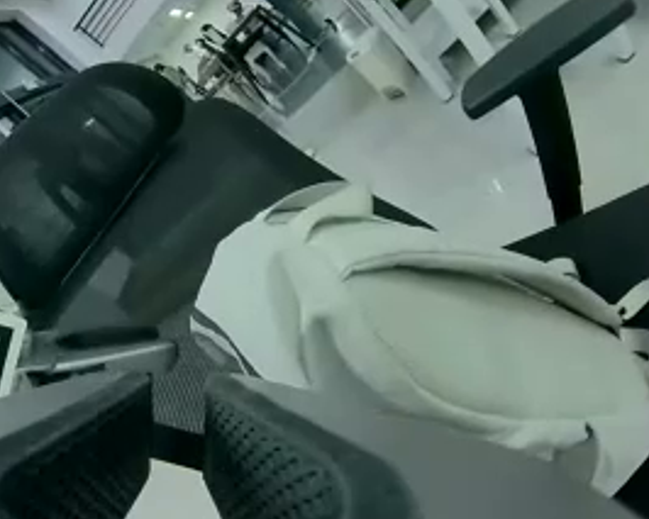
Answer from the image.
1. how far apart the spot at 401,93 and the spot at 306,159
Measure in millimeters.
Around 1970 mm, point to point.
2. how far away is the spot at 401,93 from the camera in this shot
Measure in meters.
I'd estimate 2.273 m.
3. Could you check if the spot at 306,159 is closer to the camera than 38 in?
yes
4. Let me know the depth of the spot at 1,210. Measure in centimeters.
Around 29.6 cm.
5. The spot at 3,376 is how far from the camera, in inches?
Somewhere near 6.4 in.
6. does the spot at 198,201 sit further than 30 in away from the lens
no
